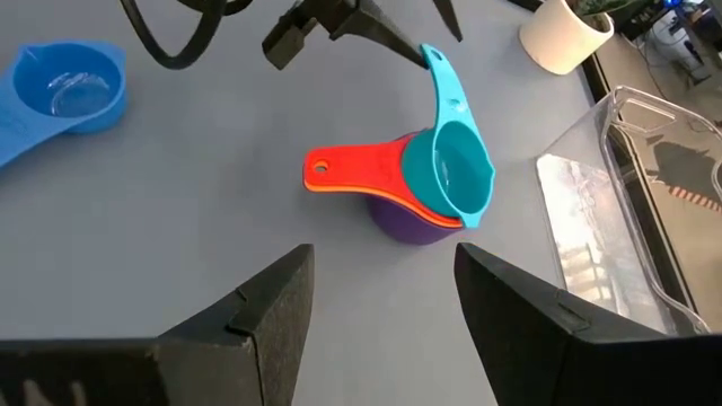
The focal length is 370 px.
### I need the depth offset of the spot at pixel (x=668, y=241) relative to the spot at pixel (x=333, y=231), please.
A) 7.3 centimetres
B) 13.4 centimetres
B

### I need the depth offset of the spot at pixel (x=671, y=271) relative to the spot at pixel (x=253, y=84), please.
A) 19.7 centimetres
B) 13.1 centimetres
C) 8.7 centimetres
C

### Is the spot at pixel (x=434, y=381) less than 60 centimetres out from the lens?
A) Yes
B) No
A

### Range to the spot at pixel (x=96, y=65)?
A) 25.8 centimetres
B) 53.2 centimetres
A

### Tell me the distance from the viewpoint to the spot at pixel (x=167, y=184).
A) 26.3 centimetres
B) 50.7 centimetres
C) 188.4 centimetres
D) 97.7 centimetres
A

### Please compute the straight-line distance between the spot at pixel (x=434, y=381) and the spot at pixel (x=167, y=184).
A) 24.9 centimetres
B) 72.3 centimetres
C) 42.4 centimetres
A

